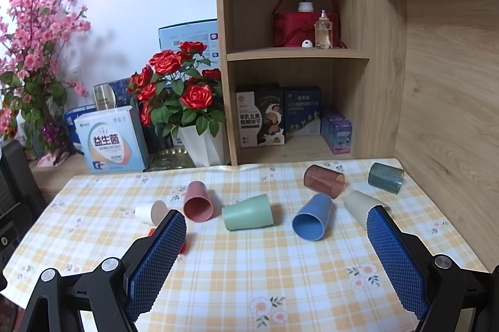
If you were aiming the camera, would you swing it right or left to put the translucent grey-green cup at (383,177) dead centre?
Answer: Right
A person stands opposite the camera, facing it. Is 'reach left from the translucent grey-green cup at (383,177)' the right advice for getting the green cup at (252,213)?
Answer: No
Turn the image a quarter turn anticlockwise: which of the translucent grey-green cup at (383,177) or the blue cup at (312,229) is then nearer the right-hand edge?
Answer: The blue cup
